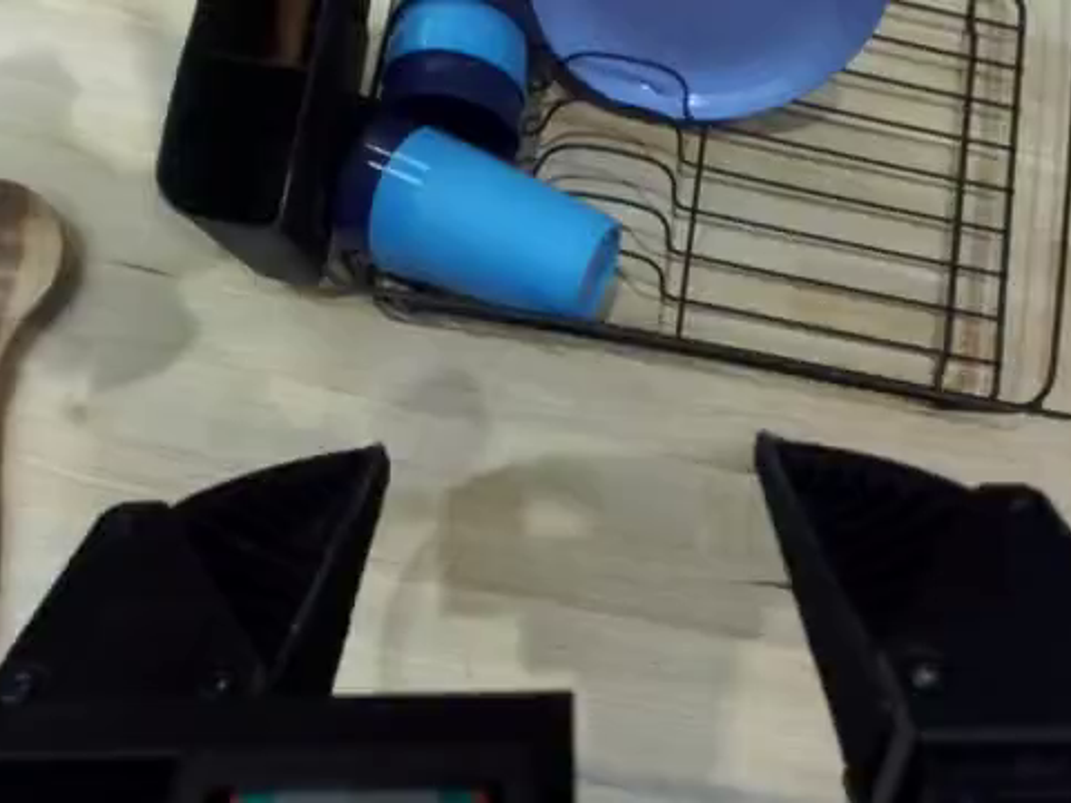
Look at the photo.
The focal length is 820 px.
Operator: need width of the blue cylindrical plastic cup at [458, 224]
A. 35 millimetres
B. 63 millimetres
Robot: B
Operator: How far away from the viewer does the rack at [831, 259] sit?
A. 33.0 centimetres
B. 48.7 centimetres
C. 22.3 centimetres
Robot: B
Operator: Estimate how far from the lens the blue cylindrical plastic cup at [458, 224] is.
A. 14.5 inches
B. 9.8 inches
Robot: A
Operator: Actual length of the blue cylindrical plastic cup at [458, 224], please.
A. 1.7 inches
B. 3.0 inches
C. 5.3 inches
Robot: C
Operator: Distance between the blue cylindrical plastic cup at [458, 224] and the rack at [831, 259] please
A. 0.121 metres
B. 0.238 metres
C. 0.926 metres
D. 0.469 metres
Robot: B
